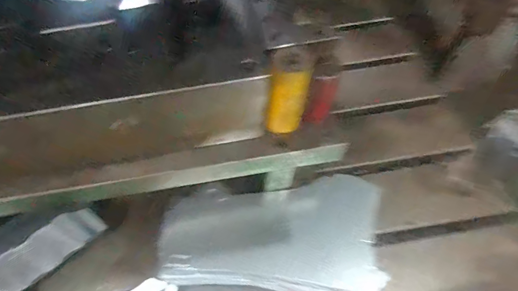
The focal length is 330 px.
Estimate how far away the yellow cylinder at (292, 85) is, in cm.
44.0
